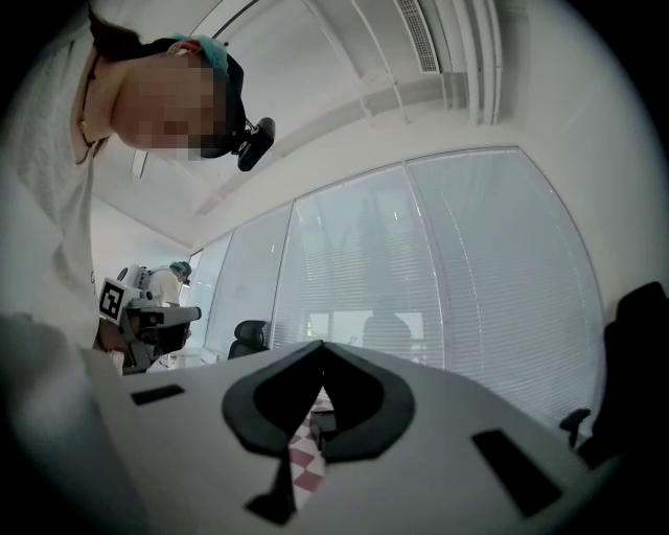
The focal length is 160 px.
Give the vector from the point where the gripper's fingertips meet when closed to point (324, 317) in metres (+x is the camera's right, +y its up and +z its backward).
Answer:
(-0.013, -0.265, -0.848)

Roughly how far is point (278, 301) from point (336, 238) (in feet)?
2.125

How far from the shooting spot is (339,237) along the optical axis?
1122 mm

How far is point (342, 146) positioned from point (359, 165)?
51.6 centimetres

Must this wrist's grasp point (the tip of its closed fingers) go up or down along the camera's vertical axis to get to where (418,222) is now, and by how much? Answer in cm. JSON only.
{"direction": "up", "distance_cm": 32.8}

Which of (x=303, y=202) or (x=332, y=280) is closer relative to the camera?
(x=332, y=280)

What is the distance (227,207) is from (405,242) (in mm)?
3091

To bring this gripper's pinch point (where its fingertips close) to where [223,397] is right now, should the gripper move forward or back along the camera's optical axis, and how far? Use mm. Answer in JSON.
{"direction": "back", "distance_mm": 61}

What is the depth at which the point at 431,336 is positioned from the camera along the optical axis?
0.647 meters

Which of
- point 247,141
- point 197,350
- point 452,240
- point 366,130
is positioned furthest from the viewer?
point 366,130

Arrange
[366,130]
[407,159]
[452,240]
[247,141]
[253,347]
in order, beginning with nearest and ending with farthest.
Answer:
[247,141] → [452,240] → [253,347] → [407,159] → [366,130]

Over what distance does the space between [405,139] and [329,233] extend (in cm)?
120.1

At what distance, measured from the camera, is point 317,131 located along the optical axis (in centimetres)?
177.1

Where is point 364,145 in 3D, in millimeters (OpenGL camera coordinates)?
(383, 1263, -1393)

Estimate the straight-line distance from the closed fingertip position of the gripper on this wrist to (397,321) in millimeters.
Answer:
781

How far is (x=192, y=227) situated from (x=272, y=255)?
10.785 ft

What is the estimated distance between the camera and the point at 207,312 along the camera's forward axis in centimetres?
164.3

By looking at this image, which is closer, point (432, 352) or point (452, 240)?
point (432, 352)

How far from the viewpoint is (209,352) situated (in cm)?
106.5

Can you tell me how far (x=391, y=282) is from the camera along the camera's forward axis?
33.14 inches

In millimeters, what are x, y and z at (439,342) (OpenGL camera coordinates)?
(536, -365, -619)

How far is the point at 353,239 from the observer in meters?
1.058

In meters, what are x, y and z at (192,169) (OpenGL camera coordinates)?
(-2.395, 1.717, -2.019)

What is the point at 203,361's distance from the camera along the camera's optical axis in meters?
1.072

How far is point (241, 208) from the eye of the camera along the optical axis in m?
2.186

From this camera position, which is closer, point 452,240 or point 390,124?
point 452,240

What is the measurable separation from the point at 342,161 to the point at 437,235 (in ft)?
3.983
